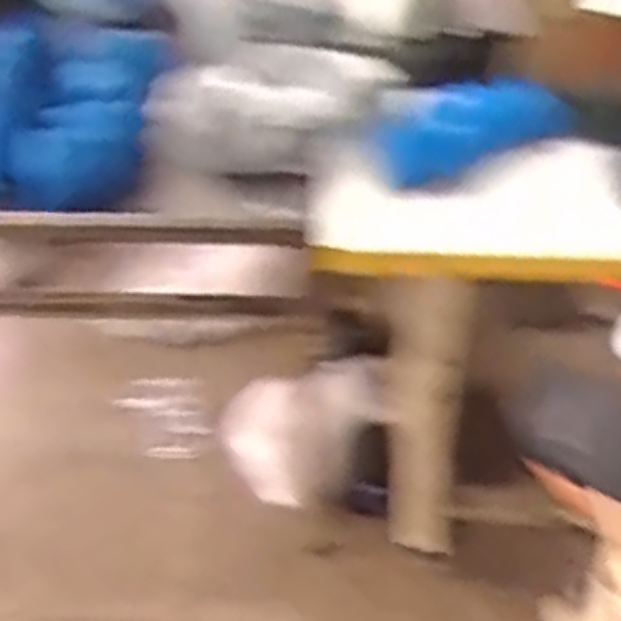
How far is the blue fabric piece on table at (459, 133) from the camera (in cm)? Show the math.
Edge pixels: (372, 145), (573, 118)
Actual size ≈ 32.2 cm
Apparent size = √((573 − 372)² + (145 − 118)²) = 203 px
Focal length ≈ 990 px
Distance = focal length × actual size ÷ apparent size = 990 × 32.2 ÷ 203 = 157.0 cm
